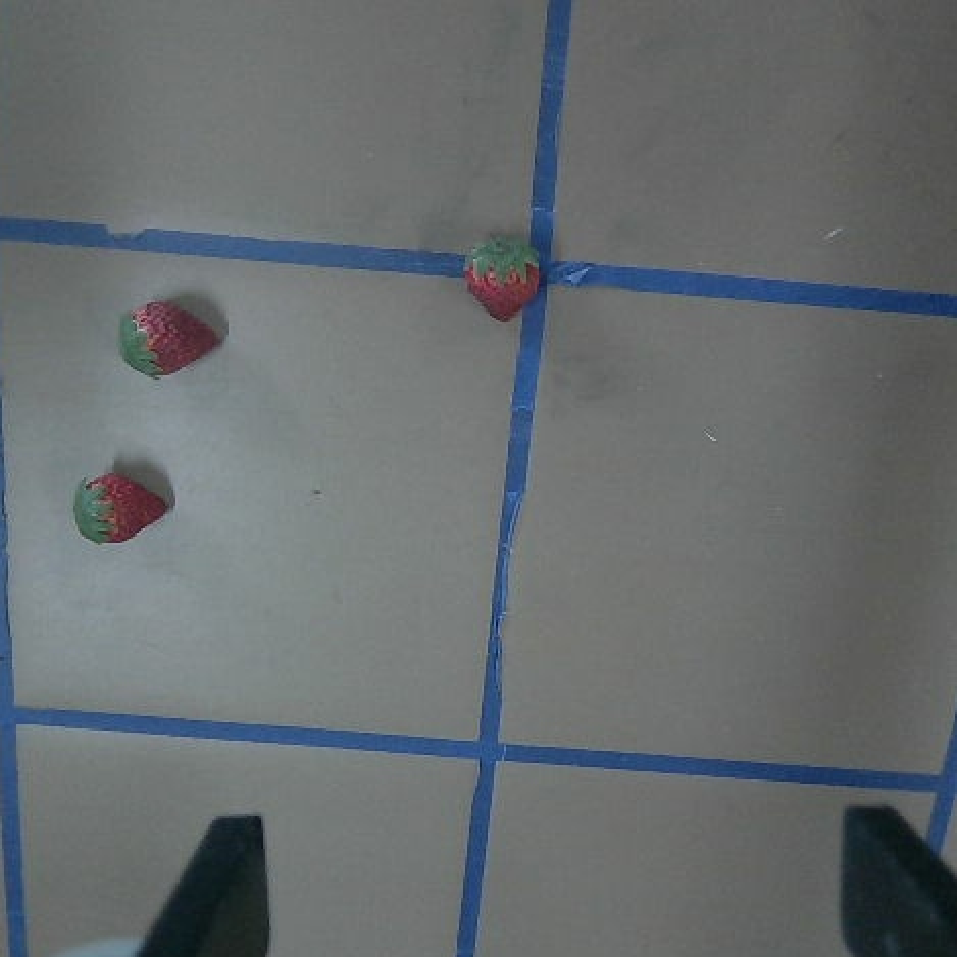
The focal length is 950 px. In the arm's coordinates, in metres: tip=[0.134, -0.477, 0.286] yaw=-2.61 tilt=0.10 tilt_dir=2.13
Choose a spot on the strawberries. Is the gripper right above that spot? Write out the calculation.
Strawberries: at (170, 337)
Spot straight below the gripper: (505, 494)
Gap right in the image ≈ -0.139 m
Gap up in the image ≈ 0.077 m
Image right, in the arm's axes = (cos(yaw), sin(yaw)) = (cos(-2.61), sin(-2.61)) = (-0.862, -0.507)
Image up, in the arm's axes = (-sin(yaw), cos(yaw)) = (0.507, -0.862)
Move = gap right * image right + gap up * image up = -0.139 * (-0.862, -0.507) + 0.077 * (0.507, -0.862) = (0.159, 0.004) m
Target = tip + move = (0.134, -0.477) + (0.159, 0.004) = (0.293, -0.473) m
Distance to move = sqrt(0.159^2 + 0.004^2) = 0.159 m
Lined up (within 0.02 m)? 0.159 >= 0.02, so no
